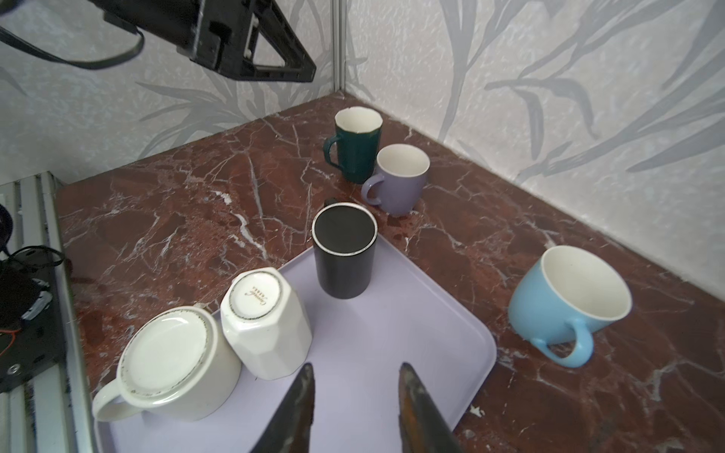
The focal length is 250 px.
between pixel 363,219 and pixel 261,210 which is further from camera
pixel 261,210
Compared with pixel 589,406, is pixel 173,127 closer to the camera?
no
what is distance between pixel 589,406 and pixel 591,270
In centimeters, please. Digits only.
14.2
